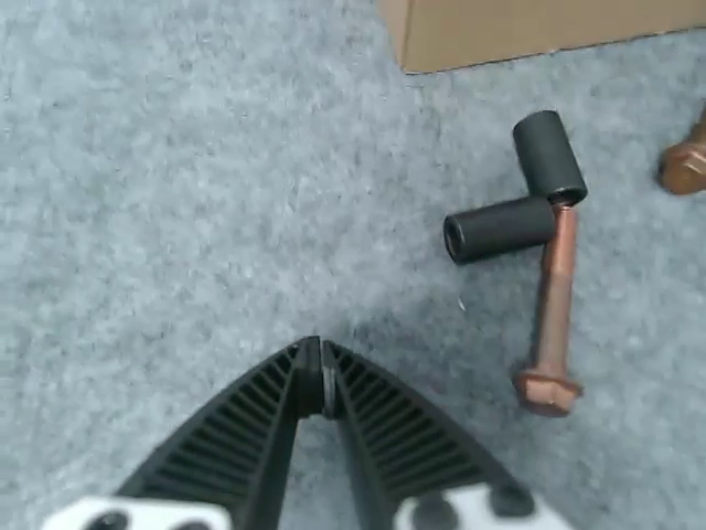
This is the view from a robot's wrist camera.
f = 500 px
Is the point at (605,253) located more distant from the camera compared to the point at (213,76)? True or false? false
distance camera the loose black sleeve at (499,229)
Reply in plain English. Somewhere near 16.7 cm.
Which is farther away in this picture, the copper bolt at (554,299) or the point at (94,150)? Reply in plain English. That's the point at (94,150).
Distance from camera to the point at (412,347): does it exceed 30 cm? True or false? false
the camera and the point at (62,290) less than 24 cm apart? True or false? true
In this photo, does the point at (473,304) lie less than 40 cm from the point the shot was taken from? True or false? true
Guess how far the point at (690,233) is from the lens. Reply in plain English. Around 18.7 cm.
